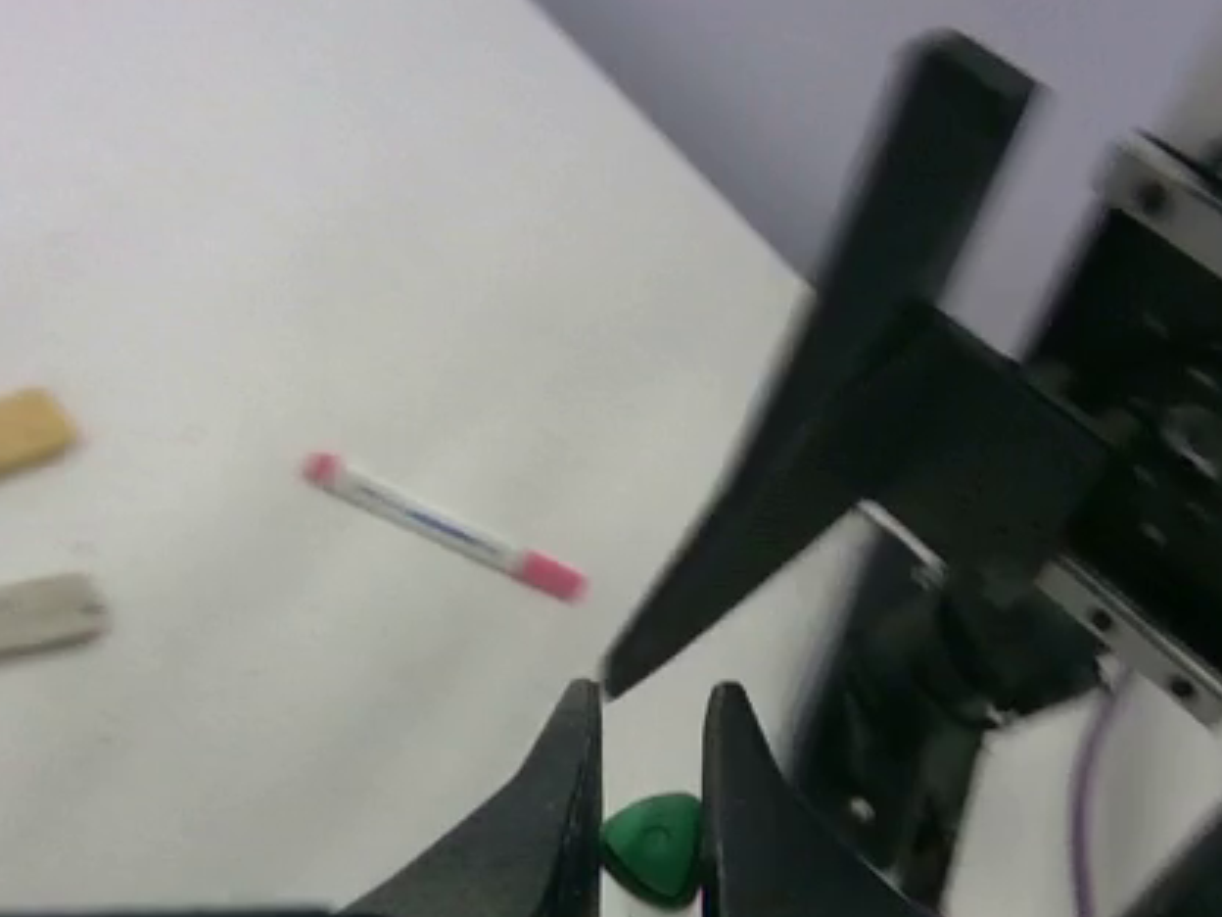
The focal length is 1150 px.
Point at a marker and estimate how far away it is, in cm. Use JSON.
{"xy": [324, 471], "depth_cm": 43.3}
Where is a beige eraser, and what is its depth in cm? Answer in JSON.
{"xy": [16, 430], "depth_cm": 36.4}
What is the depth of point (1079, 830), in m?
0.643
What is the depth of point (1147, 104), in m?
0.655
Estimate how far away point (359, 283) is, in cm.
48.1
